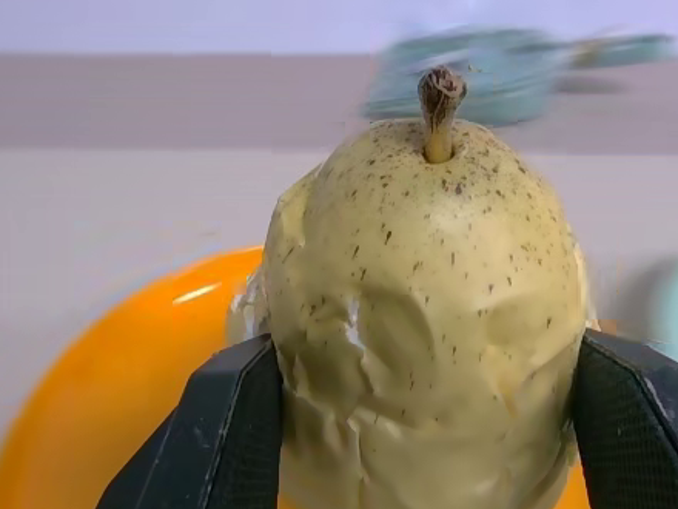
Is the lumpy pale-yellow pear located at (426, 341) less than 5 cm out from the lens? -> no
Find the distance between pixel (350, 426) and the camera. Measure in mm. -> 88 mm
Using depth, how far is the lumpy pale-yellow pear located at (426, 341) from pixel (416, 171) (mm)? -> 25 mm
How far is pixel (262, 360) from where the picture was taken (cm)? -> 9.0 cm
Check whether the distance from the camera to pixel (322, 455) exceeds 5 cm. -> yes
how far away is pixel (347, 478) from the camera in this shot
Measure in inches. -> 3.6 in
